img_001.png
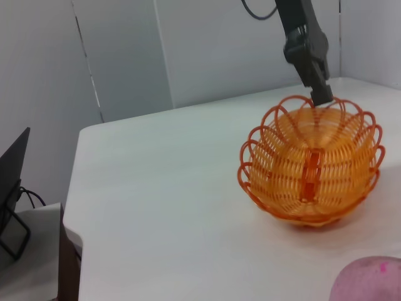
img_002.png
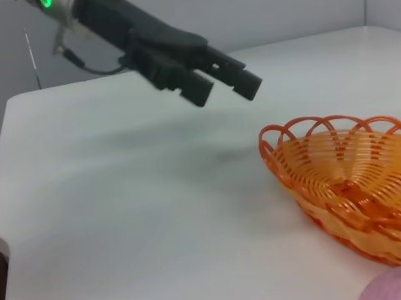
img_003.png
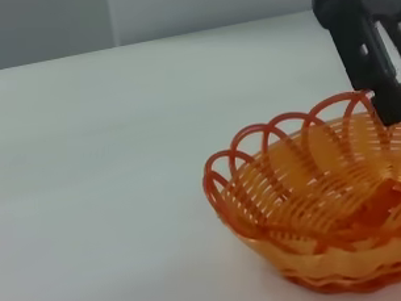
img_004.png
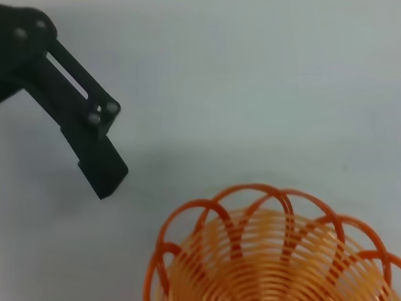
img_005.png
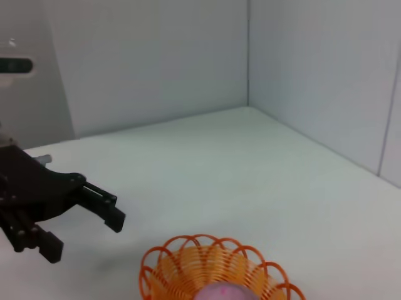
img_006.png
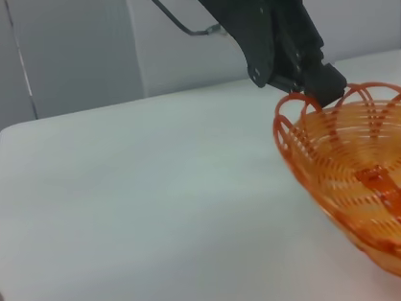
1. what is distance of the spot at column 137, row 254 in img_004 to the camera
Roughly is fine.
I'd estimate 28 centimetres.
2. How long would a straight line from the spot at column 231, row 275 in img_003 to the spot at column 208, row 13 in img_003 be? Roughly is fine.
approx 49 centimetres
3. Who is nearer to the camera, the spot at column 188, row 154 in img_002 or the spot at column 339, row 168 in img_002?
It looks like the spot at column 339, row 168 in img_002 is nearer.
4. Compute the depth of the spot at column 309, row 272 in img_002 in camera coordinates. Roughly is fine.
It's roughly 30 centimetres from the lens.
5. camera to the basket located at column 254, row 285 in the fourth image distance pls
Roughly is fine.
26 centimetres from the camera.
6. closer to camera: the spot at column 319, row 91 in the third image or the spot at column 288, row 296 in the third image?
The spot at column 288, row 296 in the third image sits closer.
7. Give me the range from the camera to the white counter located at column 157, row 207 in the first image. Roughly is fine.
About 42 centimetres.
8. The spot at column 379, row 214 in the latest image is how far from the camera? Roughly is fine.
Close to 38 centimetres.
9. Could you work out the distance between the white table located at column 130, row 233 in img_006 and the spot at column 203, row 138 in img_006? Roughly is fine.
I'd say 21 centimetres.
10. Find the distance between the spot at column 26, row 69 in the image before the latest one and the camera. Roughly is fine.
Around 38 centimetres.
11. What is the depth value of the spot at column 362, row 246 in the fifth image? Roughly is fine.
Around 43 centimetres.
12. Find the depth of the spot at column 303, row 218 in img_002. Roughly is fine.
Somewhere near 35 centimetres.
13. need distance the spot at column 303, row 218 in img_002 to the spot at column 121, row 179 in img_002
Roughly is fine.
It's about 17 centimetres.
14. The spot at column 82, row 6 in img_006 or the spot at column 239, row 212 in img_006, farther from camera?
I think the spot at column 82, row 6 in img_006.
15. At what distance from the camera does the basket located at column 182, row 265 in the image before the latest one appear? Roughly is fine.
Maybe 39 centimetres.
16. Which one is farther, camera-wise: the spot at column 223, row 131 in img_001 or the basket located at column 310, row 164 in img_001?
The spot at column 223, row 131 in img_001 is further.
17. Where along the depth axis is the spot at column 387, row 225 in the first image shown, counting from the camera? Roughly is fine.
It's roughly 33 centimetres from the lens.
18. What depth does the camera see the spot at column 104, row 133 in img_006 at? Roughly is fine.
Maybe 68 centimetres.
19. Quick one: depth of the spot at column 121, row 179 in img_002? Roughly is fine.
Maybe 44 centimetres.
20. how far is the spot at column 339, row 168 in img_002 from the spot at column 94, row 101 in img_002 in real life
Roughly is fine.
Around 39 centimetres, point to point.
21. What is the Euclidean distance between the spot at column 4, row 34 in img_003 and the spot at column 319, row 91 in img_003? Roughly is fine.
Around 64 centimetres.
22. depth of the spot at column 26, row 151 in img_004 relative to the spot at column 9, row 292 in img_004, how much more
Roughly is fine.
Something like 5 centimetres.
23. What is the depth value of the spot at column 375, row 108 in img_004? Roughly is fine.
That's 36 centimetres.
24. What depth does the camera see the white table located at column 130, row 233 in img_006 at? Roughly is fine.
That's 43 centimetres.
